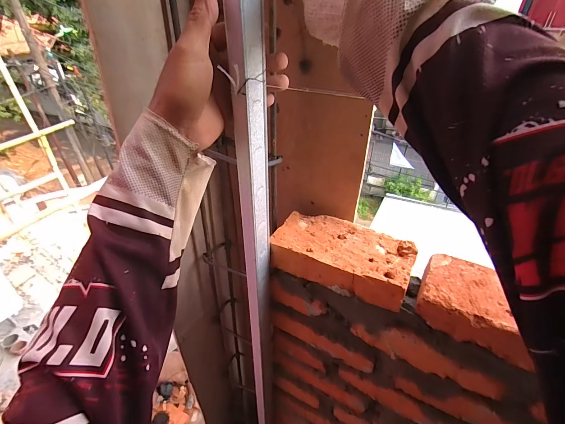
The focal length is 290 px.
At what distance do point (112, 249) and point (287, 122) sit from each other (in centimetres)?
31.0

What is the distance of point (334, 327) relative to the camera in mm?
461

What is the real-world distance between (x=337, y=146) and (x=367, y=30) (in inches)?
9.77

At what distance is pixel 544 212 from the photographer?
13.5 cm

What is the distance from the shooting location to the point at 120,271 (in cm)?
22.7

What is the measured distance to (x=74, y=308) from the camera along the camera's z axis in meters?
0.218

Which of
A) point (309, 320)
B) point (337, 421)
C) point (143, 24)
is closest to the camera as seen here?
point (143, 24)

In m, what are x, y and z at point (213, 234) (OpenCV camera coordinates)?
(-0.143, 0.047, 0.606)

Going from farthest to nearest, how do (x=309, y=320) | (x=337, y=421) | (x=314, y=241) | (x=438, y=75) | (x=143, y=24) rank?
(x=337, y=421), (x=309, y=320), (x=314, y=241), (x=143, y=24), (x=438, y=75)

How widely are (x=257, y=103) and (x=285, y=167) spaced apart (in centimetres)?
20.1

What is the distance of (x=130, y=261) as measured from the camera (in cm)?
23.3

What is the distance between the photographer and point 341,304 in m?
0.429

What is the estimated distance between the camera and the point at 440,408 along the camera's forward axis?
0.433m

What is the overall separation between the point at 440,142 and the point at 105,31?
34.6 centimetres

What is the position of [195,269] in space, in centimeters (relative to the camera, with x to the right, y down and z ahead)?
(-17.4, 11.6, 59.0)

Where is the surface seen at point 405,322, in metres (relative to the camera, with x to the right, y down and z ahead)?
(0.165, 0.149, 0.394)

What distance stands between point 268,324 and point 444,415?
0.301 metres

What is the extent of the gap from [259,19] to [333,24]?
79 millimetres

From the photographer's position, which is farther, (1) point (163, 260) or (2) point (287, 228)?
(2) point (287, 228)

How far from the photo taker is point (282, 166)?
1.625 ft

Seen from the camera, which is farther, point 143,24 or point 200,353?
point 200,353

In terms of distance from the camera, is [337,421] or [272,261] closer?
[272,261]

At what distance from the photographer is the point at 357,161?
0.430 m
